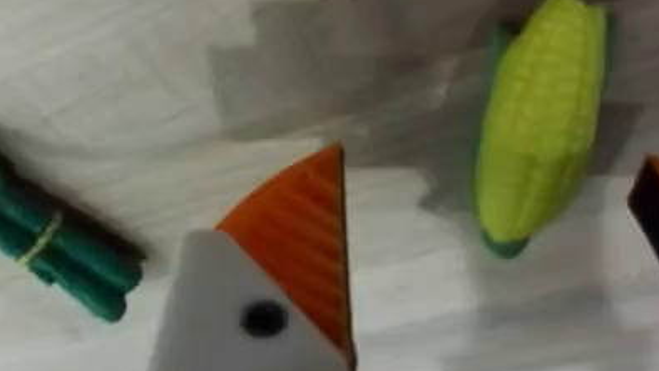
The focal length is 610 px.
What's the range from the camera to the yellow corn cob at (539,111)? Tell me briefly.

Roughly 16.6 cm.

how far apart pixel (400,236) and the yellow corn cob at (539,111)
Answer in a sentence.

I get 7.8 cm.

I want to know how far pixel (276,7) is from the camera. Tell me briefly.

17.8 cm.

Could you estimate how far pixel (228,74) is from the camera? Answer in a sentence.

It's 19.0 cm away.

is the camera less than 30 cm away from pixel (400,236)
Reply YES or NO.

YES

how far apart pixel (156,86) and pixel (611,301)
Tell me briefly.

approx 19.1 cm

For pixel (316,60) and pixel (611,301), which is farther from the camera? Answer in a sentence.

Pixel (611,301) sits farther back.

